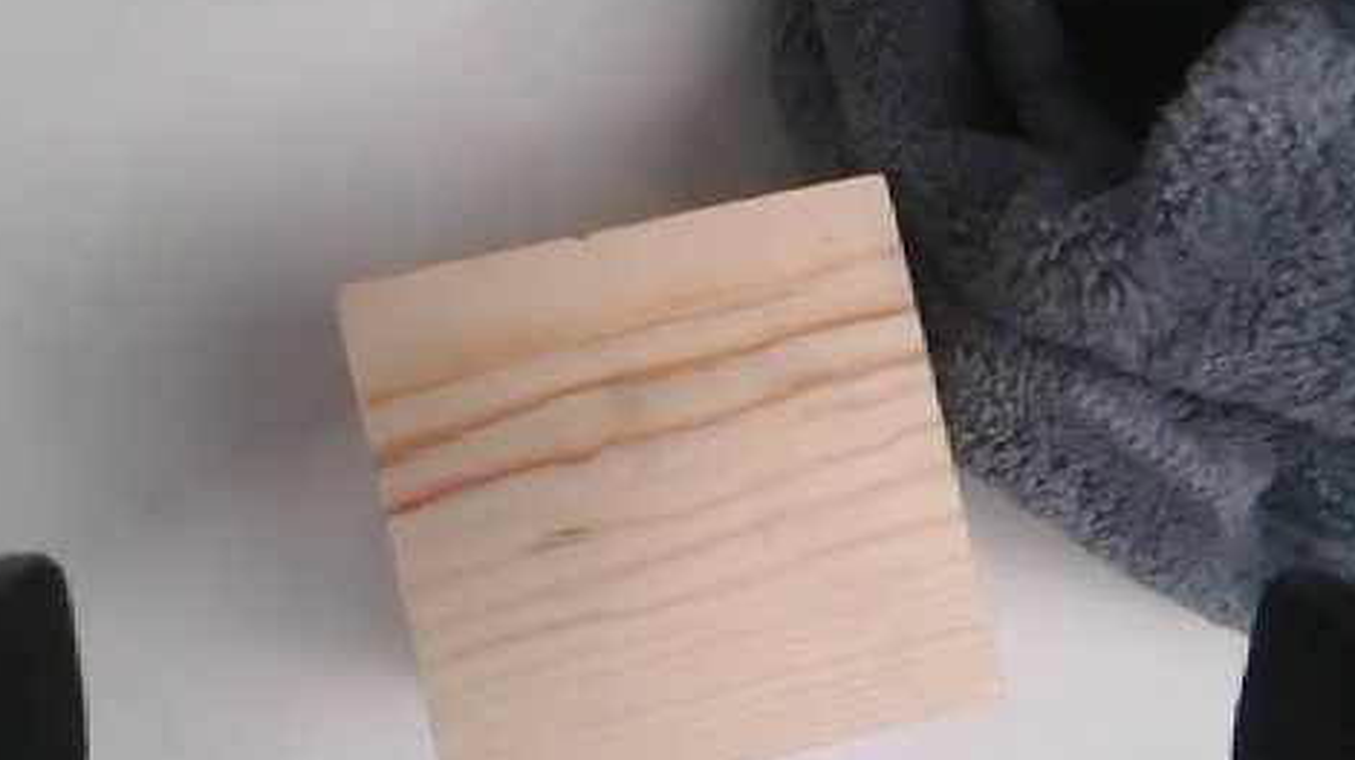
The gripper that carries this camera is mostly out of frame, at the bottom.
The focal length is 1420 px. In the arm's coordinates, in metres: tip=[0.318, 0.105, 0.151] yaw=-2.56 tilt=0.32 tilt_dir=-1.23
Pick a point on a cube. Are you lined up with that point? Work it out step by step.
Cube: pixel (665, 495)
Where the gripper would land: (603, 566)
Error right in the image ≈ 0.009 m
Error up in the image ≈ 0.010 m
Image right, in the arm's axes = (cos(yaw), sin(yaw)) = (cos(-2.56), sin(-2.56)) = (-0.836, -0.549)
Image up, in the arm's axes = (-sin(yaw), cos(yaw)) = (0.549, -0.836)
Move = error right · image right + error up · image up = 0.009 · (-0.836, -0.549) + 0.010 · (0.549, -0.836) = (-0.002, -0.013) m
Target = tip + move = (0.318, 0.105) + (-0.002, -0.013) = (0.316, 0.092) m
Distance to move = √((-0.002)² + (-0.013)²) = 0.013 m
Lined up (within 0.02 m)? 0.013 < 0.02, so yes
